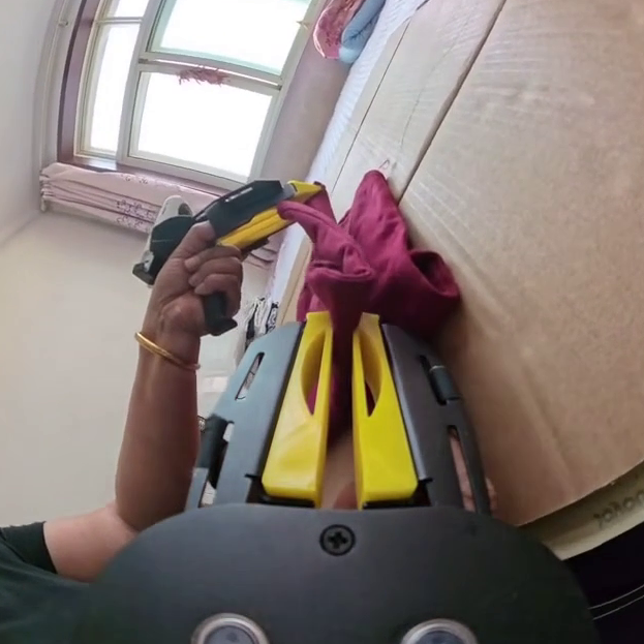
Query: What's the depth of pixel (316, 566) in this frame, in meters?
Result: About 0.040 m.
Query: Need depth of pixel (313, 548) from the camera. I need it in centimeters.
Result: About 4.3 cm.
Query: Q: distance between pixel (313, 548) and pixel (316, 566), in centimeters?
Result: About 0.4 cm.
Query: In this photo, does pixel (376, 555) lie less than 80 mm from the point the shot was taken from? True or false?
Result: True.
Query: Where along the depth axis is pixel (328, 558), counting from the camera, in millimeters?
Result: About 41 mm.
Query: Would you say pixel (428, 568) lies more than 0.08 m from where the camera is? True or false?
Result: False.
